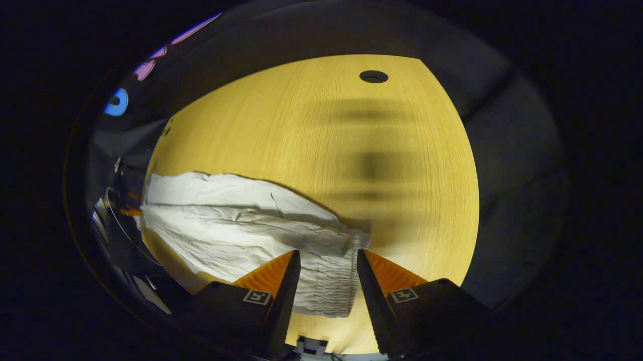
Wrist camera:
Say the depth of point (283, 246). about 0.198 m
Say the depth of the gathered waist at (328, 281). about 0.172 m
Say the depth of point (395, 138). about 0.218 m
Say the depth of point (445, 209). about 0.170 m
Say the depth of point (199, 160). about 0.317 m
